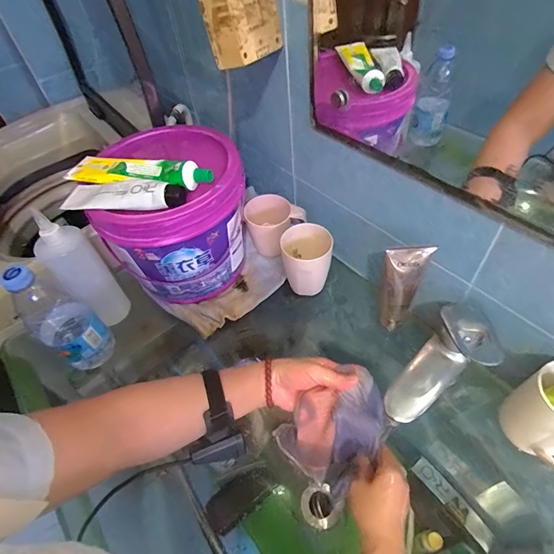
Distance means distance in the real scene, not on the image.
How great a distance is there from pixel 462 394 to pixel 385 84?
1.666ft

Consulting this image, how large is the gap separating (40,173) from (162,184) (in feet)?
2.689

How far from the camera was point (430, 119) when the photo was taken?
32.30 inches

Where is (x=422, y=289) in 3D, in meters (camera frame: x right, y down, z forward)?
(0.211, 0.018, 0.525)

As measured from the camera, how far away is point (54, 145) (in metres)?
1.020

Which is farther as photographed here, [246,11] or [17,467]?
[246,11]

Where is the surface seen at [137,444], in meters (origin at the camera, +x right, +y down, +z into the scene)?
(-0.146, 0.175, 0.380)

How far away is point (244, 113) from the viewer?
0.677 meters

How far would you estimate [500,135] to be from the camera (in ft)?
2.340

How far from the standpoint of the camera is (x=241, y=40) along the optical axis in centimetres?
42.3

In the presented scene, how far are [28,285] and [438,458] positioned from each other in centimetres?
79.8

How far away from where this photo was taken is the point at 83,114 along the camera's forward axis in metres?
1.008

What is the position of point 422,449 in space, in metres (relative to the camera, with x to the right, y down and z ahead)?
(0.309, 0.368, 0.771)

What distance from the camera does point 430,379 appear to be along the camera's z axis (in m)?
0.428

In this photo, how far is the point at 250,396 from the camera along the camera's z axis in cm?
45.8

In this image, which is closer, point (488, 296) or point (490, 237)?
point (490, 237)

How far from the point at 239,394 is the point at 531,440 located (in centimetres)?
33.6

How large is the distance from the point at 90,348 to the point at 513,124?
33.40 inches

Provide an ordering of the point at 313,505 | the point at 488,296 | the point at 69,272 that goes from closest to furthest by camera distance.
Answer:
the point at 488,296, the point at 69,272, the point at 313,505

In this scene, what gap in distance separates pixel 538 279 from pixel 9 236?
1175mm

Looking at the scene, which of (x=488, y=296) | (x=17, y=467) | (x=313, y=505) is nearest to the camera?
(x=17, y=467)

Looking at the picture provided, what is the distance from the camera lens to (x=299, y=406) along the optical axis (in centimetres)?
46.2

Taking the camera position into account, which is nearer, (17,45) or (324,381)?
(324,381)
